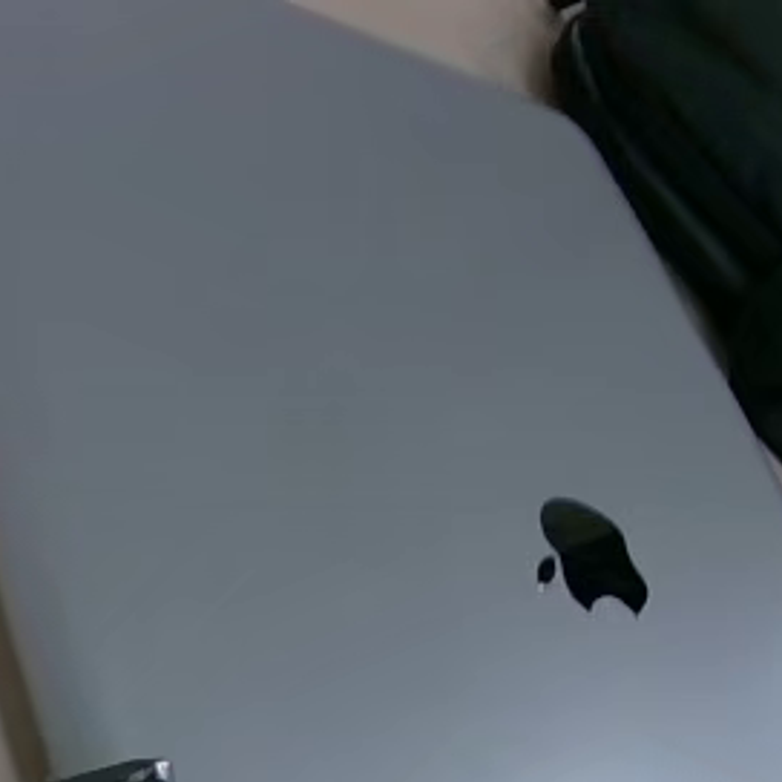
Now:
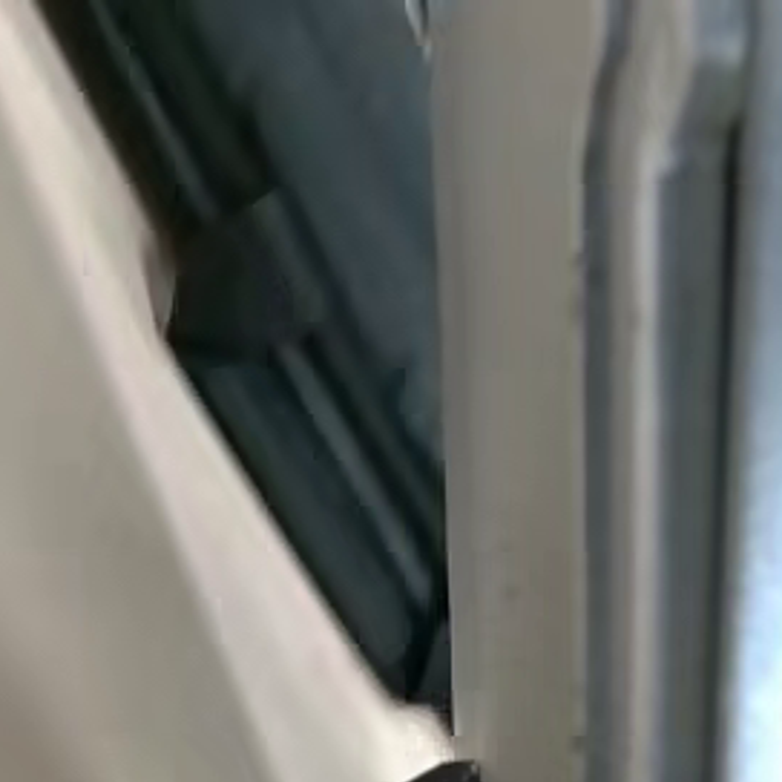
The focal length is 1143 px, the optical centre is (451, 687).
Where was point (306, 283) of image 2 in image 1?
out of view
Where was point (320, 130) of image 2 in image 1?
out of view
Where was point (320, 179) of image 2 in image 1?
out of view
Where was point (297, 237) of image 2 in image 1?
out of view
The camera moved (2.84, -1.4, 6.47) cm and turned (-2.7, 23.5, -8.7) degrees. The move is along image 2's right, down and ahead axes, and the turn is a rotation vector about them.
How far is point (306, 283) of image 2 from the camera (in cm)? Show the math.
In image 1: out of view, so can't triangulate
Depth ≈ 32.2 cm
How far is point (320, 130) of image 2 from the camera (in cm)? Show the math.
In image 1: out of view, so can't triangulate
Depth ≈ 34.3 cm
